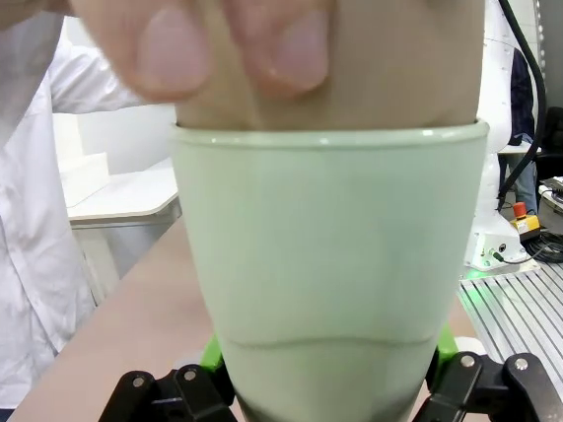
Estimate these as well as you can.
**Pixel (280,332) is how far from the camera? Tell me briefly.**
Depth: 7.5 centimeters.

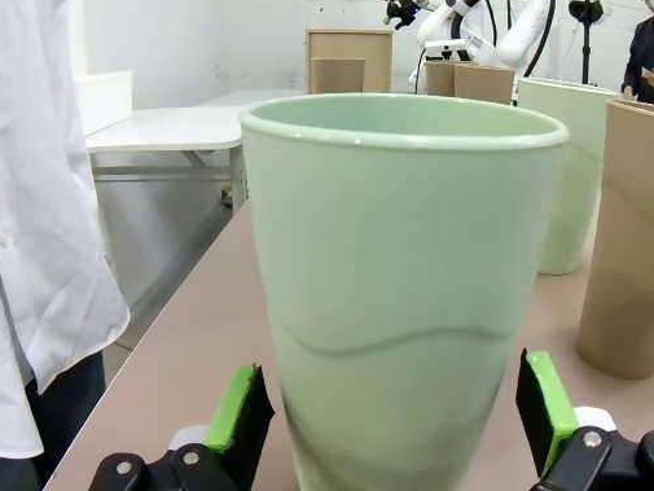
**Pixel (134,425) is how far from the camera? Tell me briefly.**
Depth: 22.3 centimeters.

